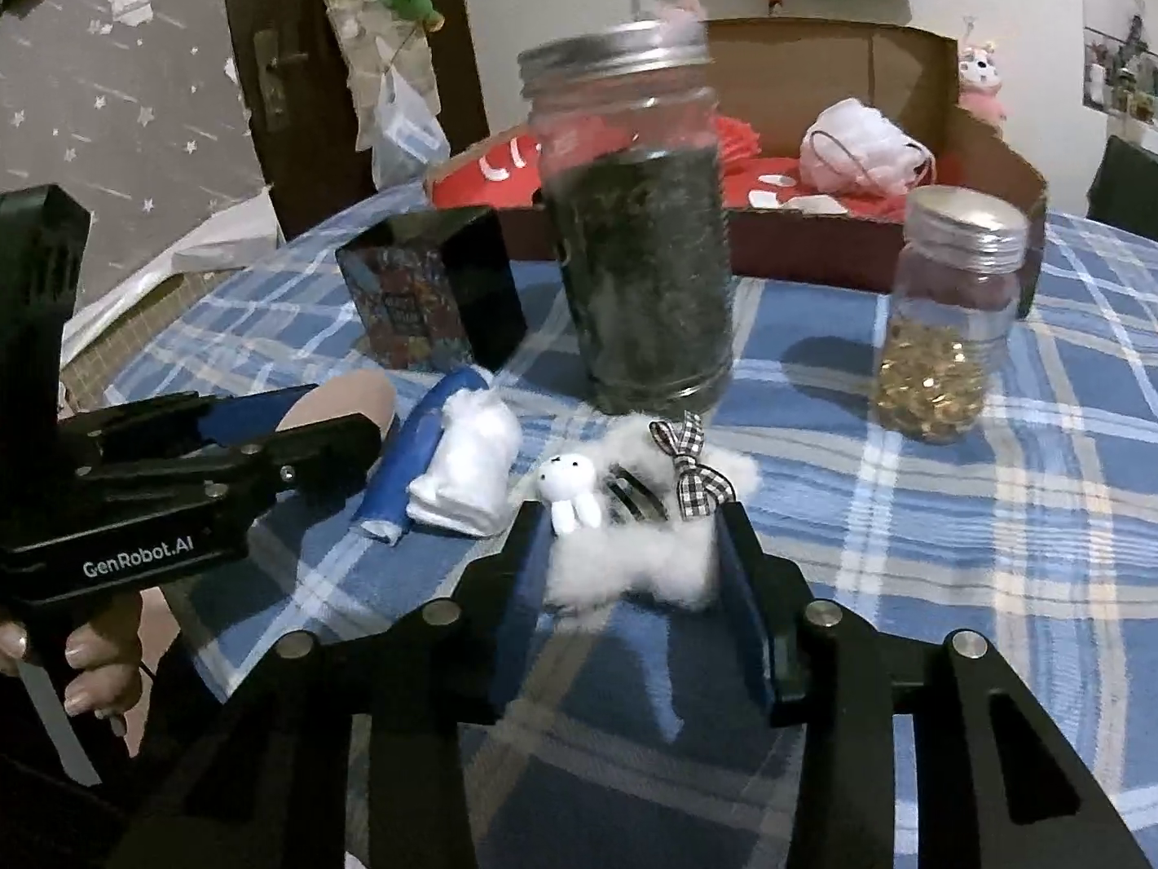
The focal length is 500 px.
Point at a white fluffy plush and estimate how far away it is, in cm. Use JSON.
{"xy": [671, 561], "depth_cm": 11.3}
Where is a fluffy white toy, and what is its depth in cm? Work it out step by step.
Pixel: (566, 480)
Endpoints: (560, 455), (577, 526)
Span in pixels = √((577 - 560)² + (526 - 455)²) = 73 px
Real span ≈ 2.0 cm
Depth = focal length · real span / span in pixels = 500 · 2.0 / 73 = 13.7 cm
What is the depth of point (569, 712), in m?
0.100
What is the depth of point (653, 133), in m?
0.120
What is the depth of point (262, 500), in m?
0.113
